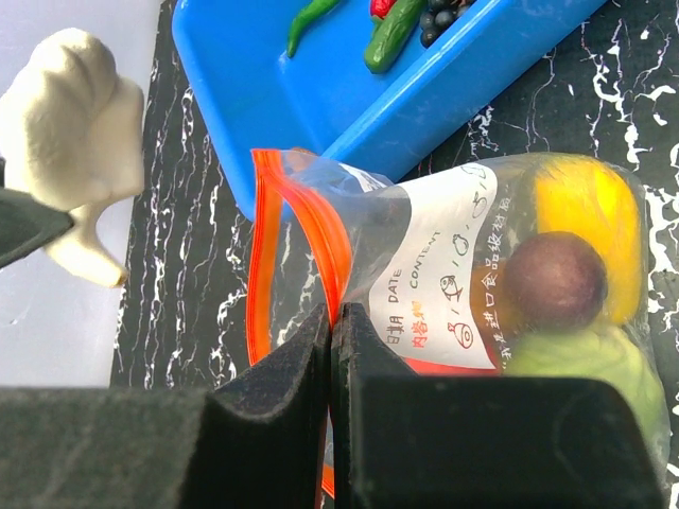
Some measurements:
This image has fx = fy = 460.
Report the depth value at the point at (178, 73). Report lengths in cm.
71.4
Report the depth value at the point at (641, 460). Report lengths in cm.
2.9
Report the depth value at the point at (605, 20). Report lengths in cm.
34.7
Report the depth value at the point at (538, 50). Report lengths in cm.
35.3
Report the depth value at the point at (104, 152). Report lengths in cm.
18.7
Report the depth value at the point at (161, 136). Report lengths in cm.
71.7
